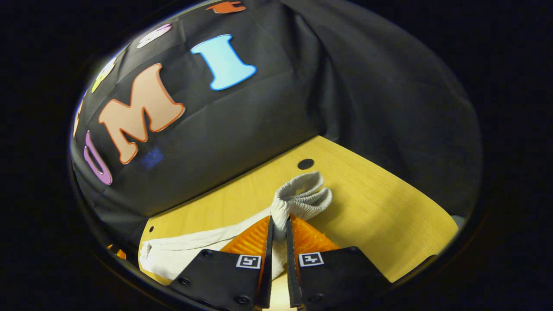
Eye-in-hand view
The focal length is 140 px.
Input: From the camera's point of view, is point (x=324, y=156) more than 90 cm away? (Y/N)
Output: N
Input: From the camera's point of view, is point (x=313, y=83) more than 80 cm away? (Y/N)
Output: N
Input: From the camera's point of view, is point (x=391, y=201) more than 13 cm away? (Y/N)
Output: Y
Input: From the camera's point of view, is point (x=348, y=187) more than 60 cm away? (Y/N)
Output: N
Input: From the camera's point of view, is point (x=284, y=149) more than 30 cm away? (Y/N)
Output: Y
